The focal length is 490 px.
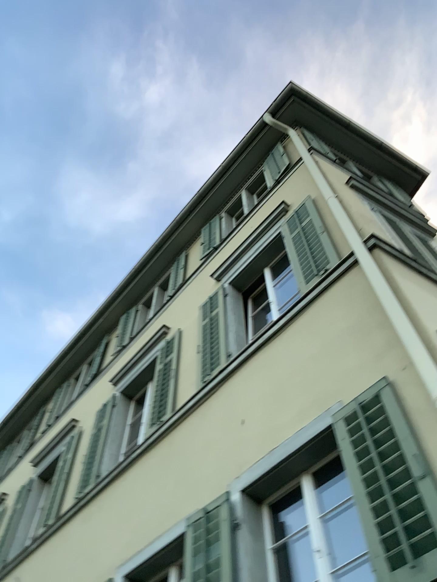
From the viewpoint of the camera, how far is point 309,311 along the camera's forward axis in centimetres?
436

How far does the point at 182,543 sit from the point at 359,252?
2837 millimetres

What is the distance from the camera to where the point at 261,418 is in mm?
3971

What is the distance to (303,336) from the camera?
165 inches

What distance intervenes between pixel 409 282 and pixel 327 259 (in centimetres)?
107

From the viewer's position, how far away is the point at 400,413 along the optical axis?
2816mm

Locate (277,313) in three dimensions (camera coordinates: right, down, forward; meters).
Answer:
(0.59, 0.27, 4.73)

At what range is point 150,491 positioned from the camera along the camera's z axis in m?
4.52

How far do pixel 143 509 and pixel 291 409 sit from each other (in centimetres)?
178

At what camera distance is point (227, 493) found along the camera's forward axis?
3629 mm

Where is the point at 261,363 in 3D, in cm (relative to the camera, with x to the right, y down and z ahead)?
(41, 72, 448)

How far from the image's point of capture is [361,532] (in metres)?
2.58

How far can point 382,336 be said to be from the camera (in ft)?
11.1

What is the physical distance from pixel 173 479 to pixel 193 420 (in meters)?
0.64

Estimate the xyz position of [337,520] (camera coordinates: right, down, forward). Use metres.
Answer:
(0.96, 1.90, 3.92)

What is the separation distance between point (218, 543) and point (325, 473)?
0.97 metres

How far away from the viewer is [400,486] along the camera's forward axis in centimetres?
250
